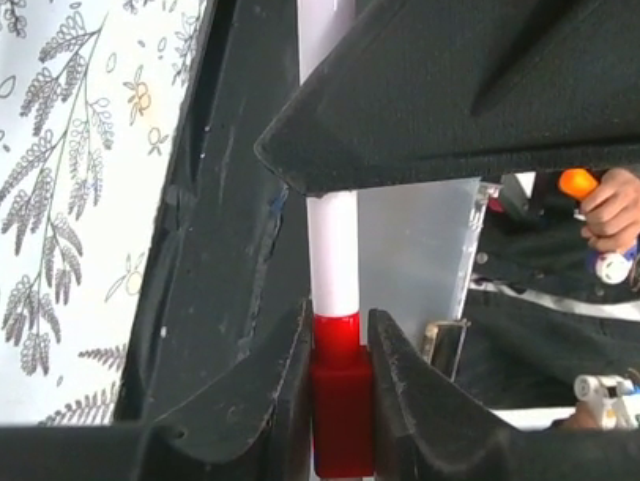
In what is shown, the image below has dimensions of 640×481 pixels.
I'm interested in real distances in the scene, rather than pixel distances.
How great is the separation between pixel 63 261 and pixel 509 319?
0.990m

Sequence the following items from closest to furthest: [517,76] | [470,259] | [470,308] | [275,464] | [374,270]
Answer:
1. [275,464]
2. [517,76]
3. [374,270]
4. [470,259]
5. [470,308]

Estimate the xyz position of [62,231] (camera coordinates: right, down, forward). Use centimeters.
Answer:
(-7.7, -0.3, 18.9)

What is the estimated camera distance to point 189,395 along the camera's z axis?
0.269 metres

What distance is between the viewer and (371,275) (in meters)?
0.439

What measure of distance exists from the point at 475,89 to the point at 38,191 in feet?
0.436

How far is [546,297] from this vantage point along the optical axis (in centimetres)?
110.9

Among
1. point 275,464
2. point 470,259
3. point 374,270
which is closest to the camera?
point 275,464

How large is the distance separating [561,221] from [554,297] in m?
0.156

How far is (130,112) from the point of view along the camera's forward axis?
0.668ft

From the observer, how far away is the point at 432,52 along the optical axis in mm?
95

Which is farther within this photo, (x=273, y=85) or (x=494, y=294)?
(x=494, y=294)

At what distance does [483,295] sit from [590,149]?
3.379 ft

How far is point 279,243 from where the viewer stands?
0.309m

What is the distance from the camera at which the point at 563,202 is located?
924 millimetres

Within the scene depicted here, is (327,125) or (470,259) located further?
(470,259)

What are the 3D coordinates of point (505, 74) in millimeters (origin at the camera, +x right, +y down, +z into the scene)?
(29, -26, 95)

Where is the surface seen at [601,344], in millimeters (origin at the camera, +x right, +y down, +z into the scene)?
(510, 188, 1092)

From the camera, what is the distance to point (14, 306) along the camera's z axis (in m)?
0.179

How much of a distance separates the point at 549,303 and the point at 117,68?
1049 mm

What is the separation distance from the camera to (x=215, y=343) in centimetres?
27.8

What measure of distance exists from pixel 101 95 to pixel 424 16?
0.128 meters

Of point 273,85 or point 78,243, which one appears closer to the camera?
point 78,243
